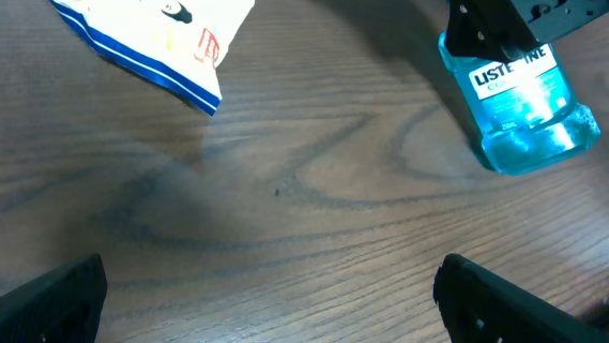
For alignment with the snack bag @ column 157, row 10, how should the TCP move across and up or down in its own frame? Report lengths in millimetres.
66 millimetres to the left and 57 millimetres up
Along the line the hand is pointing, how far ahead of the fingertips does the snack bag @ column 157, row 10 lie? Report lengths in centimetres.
Approx. 15.0 centimetres
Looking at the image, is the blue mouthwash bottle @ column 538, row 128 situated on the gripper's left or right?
Right
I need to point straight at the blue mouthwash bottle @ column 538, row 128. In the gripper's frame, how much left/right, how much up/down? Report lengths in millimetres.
208 millimetres to the right and 29 millimetres down
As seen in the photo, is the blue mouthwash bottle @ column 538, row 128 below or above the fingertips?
Above
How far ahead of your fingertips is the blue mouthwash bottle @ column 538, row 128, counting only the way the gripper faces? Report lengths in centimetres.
Approx. 17.6 centimetres
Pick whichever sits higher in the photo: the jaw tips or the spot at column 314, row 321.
The jaw tips
